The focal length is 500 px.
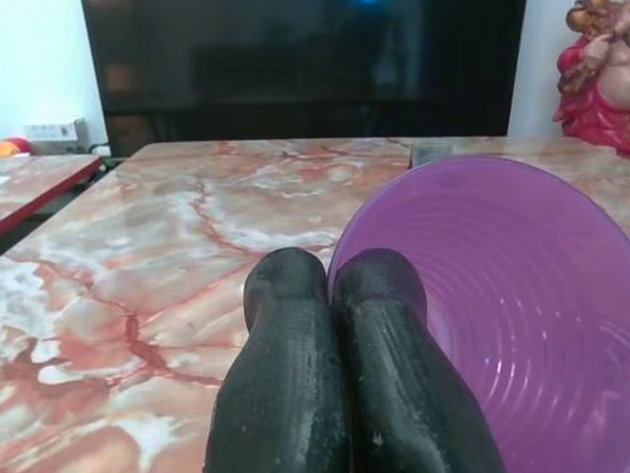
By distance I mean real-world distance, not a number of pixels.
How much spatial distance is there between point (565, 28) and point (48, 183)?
47.64 inches

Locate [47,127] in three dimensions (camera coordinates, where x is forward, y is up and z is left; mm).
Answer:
(1373, 305, 754)

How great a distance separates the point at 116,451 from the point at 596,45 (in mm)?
1196

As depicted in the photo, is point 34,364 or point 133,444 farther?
point 34,364

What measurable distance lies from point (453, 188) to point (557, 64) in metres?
1.361

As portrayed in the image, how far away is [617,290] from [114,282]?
43.0cm

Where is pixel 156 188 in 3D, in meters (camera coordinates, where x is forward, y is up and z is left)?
(0.721, 0.069, 0.232)

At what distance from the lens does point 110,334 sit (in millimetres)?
382

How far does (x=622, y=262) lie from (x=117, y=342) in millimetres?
348

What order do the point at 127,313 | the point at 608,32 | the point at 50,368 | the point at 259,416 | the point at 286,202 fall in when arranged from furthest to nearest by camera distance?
the point at 608,32
the point at 286,202
the point at 127,313
the point at 50,368
the point at 259,416

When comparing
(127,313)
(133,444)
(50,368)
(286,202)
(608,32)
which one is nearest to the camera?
(133,444)

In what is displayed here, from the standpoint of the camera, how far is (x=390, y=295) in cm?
8.5

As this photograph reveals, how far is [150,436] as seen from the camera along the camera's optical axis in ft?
0.941

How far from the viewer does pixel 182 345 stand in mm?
369

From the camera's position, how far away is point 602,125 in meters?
1.162

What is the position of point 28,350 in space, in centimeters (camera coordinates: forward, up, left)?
(36.2, -8.6, 21.6)

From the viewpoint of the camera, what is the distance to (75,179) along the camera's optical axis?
867mm

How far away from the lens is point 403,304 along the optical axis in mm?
81

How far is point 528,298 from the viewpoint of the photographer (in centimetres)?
13.7

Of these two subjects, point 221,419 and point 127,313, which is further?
point 127,313

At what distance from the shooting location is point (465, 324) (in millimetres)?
153

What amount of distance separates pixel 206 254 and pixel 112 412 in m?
0.227

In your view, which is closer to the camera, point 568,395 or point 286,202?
point 568,395
